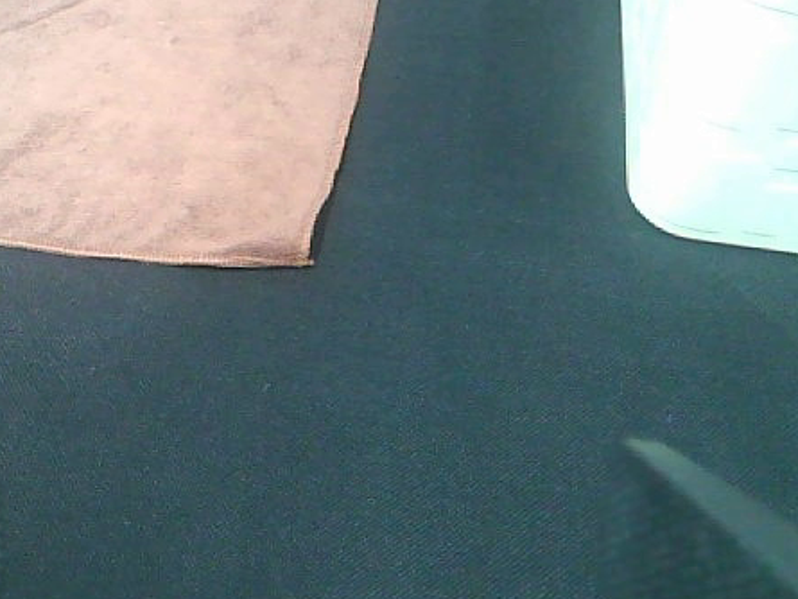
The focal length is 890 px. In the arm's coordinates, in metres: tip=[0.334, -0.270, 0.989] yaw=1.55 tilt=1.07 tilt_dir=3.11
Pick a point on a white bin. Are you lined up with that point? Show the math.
White bin: pixel (743, 95)
Going straight down, the gripper lands: below the image
Gap right in the image ≈ 0.199 m
Gap up in the image ≈ 0.253 m
Image right, in the arm's axes = (cos(yaw), sin(yaw)) = (cos(1.55), sin(1.55)) = (0.021, 1.000)
Image up, in the arm's axes = (-sin(yaw), cos(yaw)) = (-1.000, 0.021)
Move = gap right × image right + gap up × image up = 0.199 × (0.021, 1.000) + 0.253 × (-1.000, 0.021) = (-0.249, 0.204) m
New position = tip + move = (0.334, -0.270) + (-0.249, 0.204) = (0.085, -0.066) m
Length of the move = √((-0.249)² + 0.204²) = 0.322 m
Lined up (within 0.02 m)? 0.322 ≥ 0.02, so no
